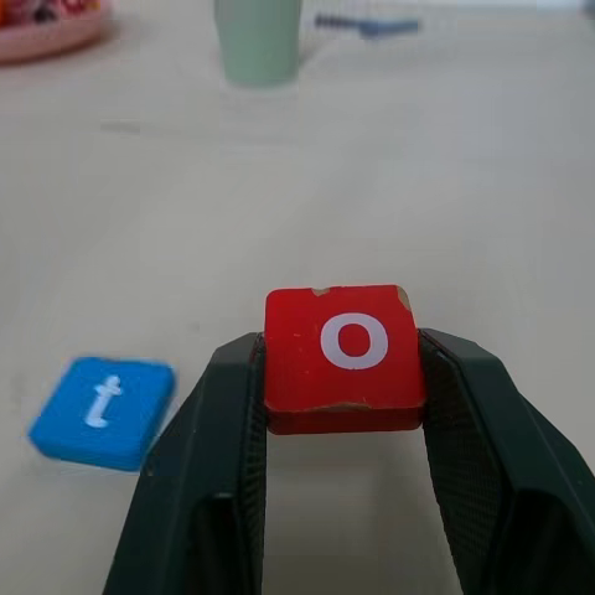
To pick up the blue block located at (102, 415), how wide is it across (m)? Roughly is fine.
0.03m.
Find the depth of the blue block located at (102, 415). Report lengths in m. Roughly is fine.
0.13m.
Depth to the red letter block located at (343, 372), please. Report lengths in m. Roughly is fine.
0.09m.
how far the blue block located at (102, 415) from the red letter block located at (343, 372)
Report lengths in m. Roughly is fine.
0.07m.
